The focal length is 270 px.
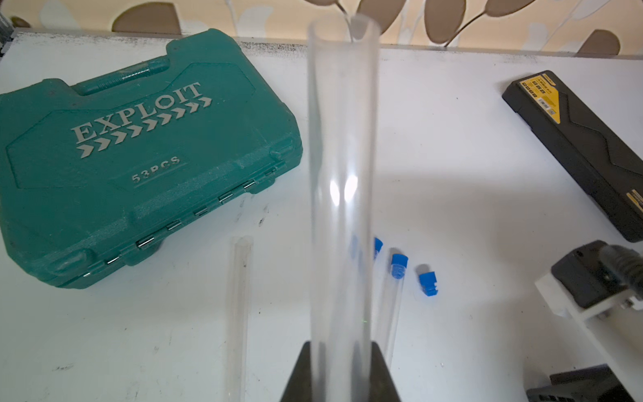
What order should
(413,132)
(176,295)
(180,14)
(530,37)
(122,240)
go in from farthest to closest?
1. (530,37)
2. (180,14)
3. (413,132)
4. (176,295)
5. (122,240)

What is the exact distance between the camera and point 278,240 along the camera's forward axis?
0.281m

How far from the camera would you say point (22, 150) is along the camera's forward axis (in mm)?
247

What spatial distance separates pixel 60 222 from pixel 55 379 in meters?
0.113

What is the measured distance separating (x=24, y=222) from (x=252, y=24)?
0.355m

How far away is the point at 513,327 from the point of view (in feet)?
0.834

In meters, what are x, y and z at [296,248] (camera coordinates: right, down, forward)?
(-0.024, 0.045, 0.278)

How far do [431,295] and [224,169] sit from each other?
0.225m

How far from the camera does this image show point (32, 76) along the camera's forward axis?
0.359 m

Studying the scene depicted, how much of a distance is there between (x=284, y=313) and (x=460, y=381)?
6.53 inches

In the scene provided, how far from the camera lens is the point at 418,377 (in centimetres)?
23.3

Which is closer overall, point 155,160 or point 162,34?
point 155,160

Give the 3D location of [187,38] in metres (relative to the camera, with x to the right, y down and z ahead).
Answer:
(-0.152, -0.174, 0.324)

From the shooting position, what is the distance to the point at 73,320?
0.243m

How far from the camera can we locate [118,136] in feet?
0.853

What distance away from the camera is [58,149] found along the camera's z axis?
24.9 cm

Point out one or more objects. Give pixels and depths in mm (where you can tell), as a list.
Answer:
- loose stopper (428, 284): 258 mm
- clear test tube (342, 194)
- open tube (238, 329): 244 mm

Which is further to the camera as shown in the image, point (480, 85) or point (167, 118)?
point (480, 85)
